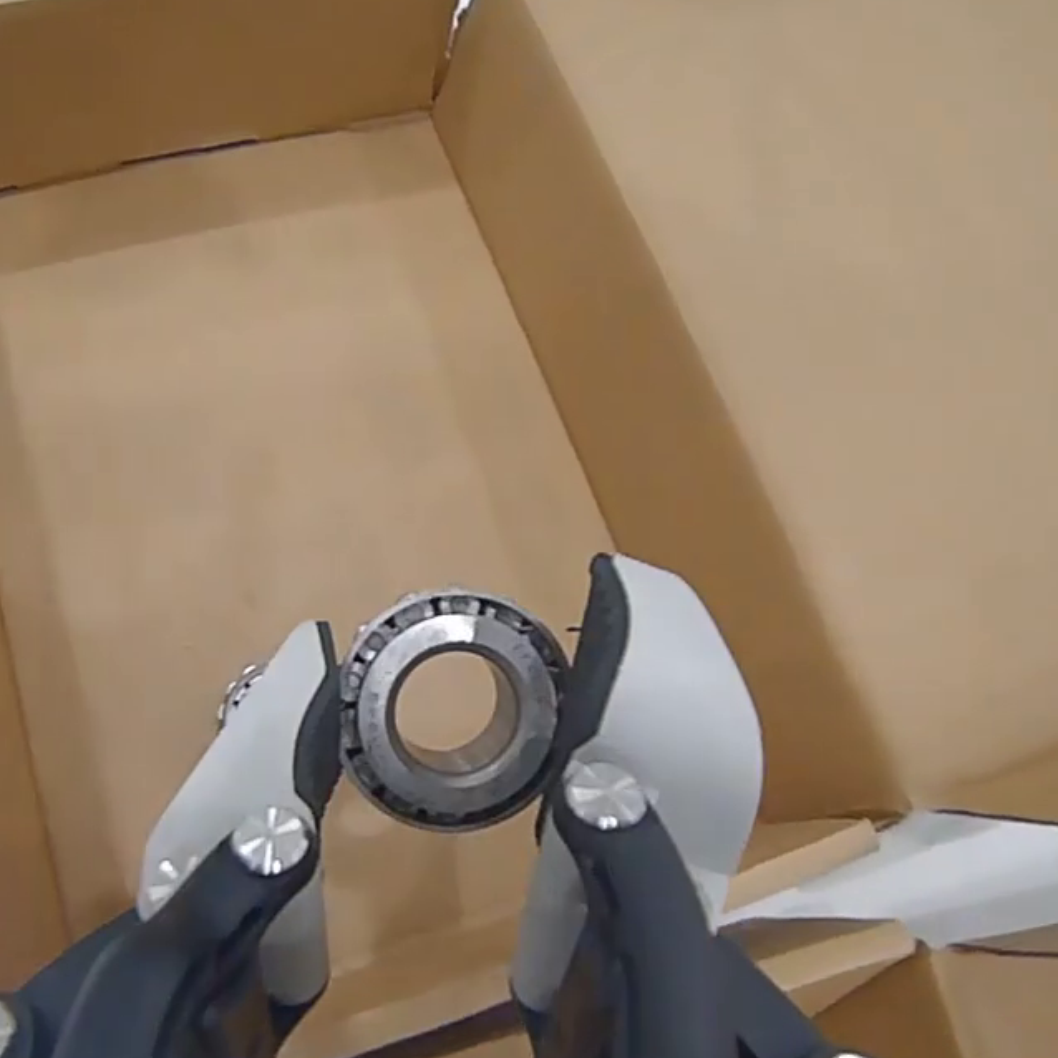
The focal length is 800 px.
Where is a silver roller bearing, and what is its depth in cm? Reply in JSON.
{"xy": [478, 783], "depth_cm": 12.1}
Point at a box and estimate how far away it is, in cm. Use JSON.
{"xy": [964, 229], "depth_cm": 21.1}
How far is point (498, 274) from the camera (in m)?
0.294
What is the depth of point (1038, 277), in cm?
20.4
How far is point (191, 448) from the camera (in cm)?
26.4
